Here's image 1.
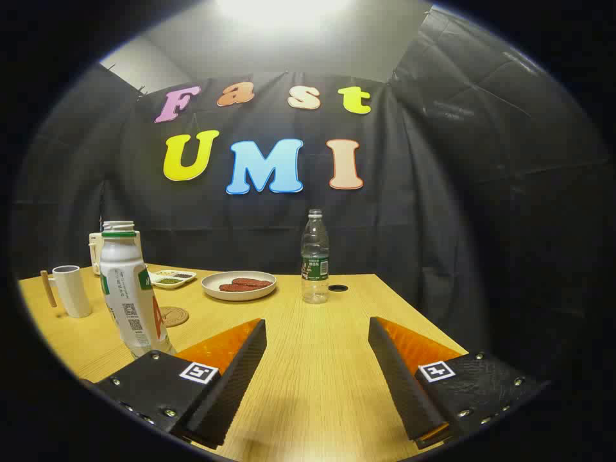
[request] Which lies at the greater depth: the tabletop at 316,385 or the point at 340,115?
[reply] The point at 340,115
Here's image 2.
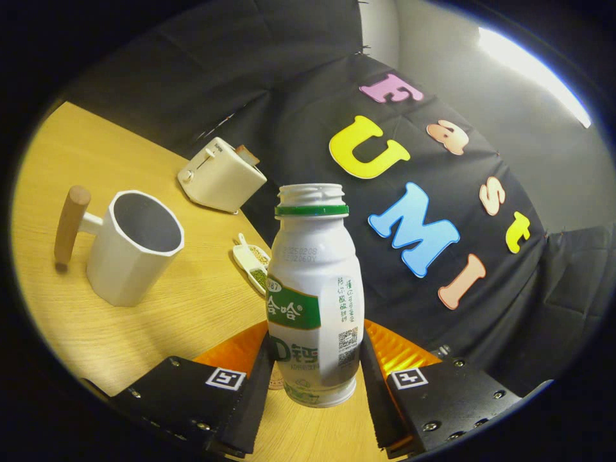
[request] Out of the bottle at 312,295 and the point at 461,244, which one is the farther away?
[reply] The point at 461,244
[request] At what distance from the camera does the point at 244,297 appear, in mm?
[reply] Roughly 375 millimetres
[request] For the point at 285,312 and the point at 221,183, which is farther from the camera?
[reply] The point at 221,183
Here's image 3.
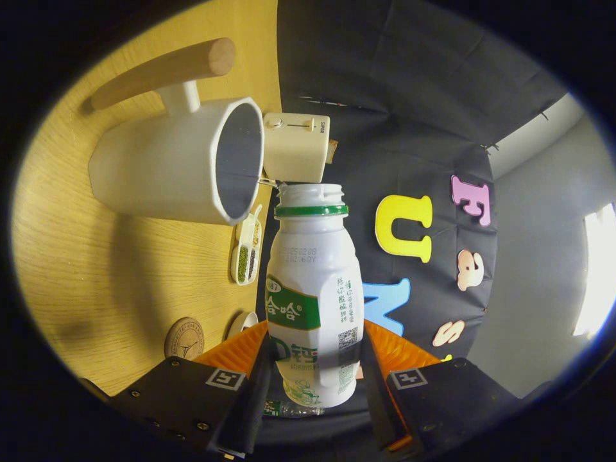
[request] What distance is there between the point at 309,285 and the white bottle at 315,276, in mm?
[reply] Roughly 6 millimetres
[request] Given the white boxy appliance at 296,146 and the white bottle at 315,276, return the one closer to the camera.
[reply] The white bottle
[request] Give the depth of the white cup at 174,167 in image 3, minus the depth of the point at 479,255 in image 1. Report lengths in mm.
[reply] -494 millimetres
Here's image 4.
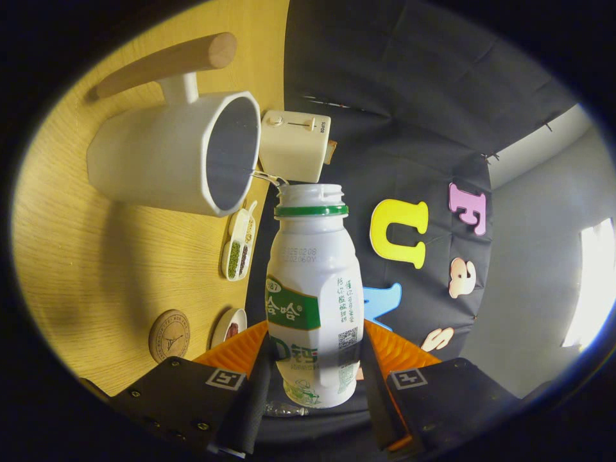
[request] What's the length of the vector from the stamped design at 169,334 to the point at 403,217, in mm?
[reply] Roughly 955 millimetres
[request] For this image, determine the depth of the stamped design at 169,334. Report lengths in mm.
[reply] Roughly 204 millimetres
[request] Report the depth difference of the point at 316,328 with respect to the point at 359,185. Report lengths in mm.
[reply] Roughly -793 millimetres
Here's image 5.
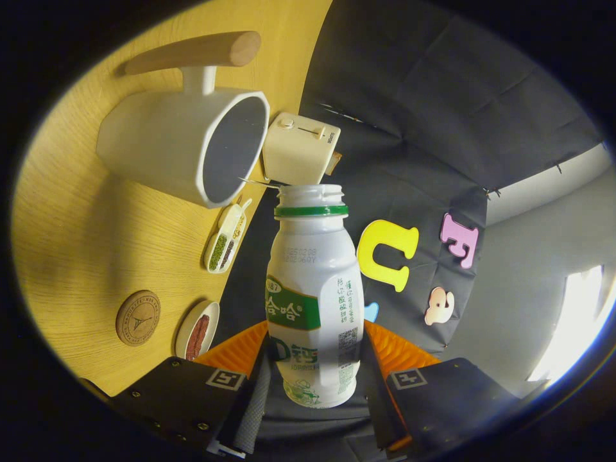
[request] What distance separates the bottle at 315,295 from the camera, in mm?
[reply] Roughly 92 millimetres
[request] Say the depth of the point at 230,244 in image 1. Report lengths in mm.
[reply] Roughly 884 millimetres
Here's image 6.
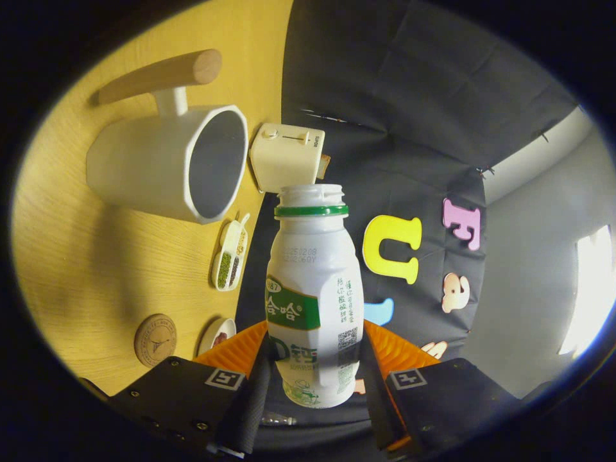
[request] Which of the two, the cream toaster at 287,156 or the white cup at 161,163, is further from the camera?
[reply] The cream toaster
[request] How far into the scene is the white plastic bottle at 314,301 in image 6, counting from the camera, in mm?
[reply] Roughly 92 millimetres
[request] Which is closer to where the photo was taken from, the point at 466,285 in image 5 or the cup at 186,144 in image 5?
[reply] The cup at 186,144 in image 5
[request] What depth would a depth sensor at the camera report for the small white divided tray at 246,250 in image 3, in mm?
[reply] Roughly 458 millimetres
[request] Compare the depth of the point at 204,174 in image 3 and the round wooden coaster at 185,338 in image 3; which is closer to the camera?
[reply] The point at 204,174 in image 3
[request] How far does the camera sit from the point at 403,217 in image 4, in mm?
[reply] Roughly 890 millimetres
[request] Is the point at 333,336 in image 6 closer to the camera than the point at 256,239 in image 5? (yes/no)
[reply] Yes
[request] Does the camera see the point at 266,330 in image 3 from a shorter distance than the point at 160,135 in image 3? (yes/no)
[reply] No
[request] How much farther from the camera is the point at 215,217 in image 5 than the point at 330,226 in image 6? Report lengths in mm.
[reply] 295 millimetres
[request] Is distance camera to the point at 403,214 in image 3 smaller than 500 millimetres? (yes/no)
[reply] No
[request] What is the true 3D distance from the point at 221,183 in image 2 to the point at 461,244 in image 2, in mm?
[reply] Roughly 947 millimetres
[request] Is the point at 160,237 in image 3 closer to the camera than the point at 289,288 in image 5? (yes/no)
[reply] No
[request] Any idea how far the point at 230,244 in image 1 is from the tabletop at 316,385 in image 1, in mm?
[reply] Roughly 811 millimetres
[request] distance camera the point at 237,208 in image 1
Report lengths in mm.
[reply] Roughly 890 millimetres
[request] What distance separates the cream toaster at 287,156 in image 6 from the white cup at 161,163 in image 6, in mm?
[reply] Roughly 389 millimetres
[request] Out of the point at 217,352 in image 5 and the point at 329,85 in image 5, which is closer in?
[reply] The point at 217,352 in image 5
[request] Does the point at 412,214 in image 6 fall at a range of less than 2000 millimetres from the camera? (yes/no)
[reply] Yes
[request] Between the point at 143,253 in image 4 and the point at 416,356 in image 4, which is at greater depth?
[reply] The point at 143,253 in image 4
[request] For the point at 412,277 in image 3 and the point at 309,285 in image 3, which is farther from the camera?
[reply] The point at 412,277 in image 3
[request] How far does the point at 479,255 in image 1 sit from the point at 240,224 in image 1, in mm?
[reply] Roughly 974 millimetres
